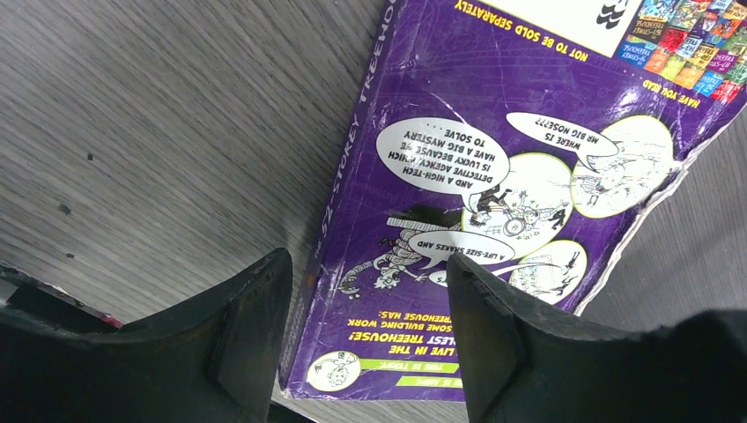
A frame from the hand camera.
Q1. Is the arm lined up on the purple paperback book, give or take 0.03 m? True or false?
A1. False.

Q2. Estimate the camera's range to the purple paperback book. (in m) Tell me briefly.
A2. Maybe 0.127 m.

